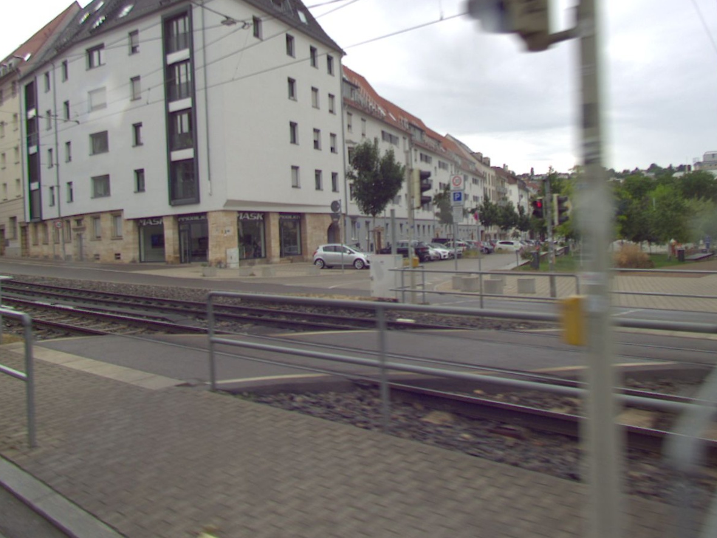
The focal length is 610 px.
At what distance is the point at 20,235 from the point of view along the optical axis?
54595mm

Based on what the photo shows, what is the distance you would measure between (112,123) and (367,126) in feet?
75.6

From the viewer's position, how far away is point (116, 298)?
20059 mm

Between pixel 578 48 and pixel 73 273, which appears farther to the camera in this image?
pixel 73 273

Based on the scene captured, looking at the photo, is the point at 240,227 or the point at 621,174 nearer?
the point at 621,174

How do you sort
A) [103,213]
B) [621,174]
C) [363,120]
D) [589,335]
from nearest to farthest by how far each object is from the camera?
[621,174] < [589,335] < [103,213] < [363,120]

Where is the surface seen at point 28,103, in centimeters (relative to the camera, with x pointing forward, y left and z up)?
(5170, 2923, 1415)

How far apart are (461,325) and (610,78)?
9.95m

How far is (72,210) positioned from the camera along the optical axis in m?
45.6

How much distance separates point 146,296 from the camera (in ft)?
65.4

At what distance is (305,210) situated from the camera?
44.0 m

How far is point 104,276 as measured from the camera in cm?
3553

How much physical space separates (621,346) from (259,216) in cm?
3198

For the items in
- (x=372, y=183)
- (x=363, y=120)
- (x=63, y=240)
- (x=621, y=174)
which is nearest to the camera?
(x=621, y=174)

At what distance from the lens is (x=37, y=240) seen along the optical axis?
5159 centimetres

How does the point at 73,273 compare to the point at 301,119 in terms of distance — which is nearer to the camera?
the point at 73,273

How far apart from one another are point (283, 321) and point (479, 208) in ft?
41.4

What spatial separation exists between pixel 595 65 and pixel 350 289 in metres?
22.4

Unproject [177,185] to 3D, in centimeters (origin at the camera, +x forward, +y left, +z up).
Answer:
(3854, 1174, 527)

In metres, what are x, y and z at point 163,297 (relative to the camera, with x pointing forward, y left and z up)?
(19.28, 6.26, -0.89)

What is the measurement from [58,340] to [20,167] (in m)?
51.9

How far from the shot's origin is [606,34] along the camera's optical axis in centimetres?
238

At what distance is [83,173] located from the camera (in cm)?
4383
